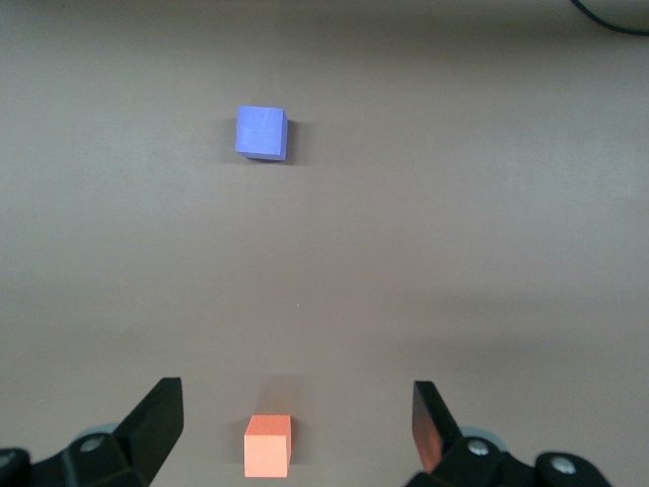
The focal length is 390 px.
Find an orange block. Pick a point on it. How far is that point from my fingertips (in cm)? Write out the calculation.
Where the fingertips would meet: at (301, 388), depth ≈ 16.4 cm
Orange block: at (270, 444), depth ≈ 55.2 cm
Forward = object depth − fingertip depth = 55.2 − 16.4 = 38.8 cm
Right of the fingertips ≈ -7.0 cm
Down from the fingertips ≈ 22.3 cm
Distance = √(forward² + right² + down²) = √(38.8² + (-7.0)² + 22.3²) = 45.3 cm
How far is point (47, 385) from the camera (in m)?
0.607
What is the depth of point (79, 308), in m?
0.596
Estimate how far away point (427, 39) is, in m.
0.559
